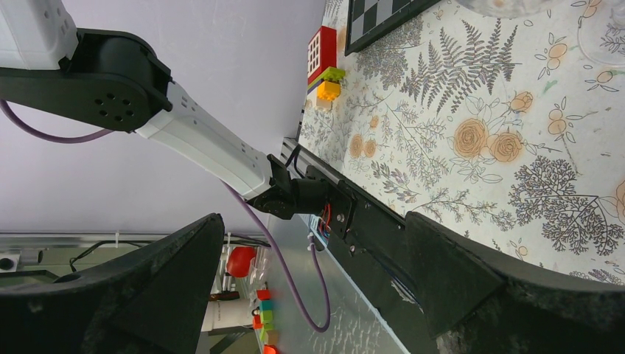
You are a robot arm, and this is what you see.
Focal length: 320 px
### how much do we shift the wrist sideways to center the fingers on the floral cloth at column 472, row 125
6.2 in to the right

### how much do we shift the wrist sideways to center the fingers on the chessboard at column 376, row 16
3.4 in to the right

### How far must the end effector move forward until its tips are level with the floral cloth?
6.4 in

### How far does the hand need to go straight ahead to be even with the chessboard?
15.3 in

